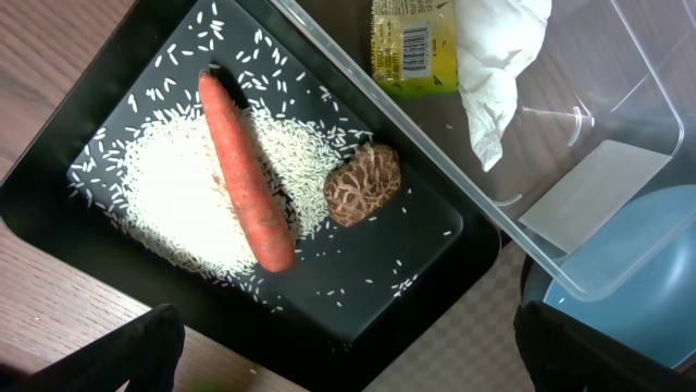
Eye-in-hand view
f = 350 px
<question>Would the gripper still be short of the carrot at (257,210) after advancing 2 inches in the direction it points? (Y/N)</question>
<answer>Y</answer>
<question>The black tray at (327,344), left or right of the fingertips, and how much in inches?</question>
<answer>0.8 to the left</answer>
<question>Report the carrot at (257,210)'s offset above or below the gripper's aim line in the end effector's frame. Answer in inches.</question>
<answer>1.4 down</answer>
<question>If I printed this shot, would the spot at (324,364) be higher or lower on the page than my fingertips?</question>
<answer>lower</answer>
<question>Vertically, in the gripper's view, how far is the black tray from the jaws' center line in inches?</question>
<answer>7.1 down</answer>
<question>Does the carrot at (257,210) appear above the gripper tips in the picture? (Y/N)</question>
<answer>Y</answer>
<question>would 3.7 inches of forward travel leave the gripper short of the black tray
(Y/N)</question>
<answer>Y</answer>
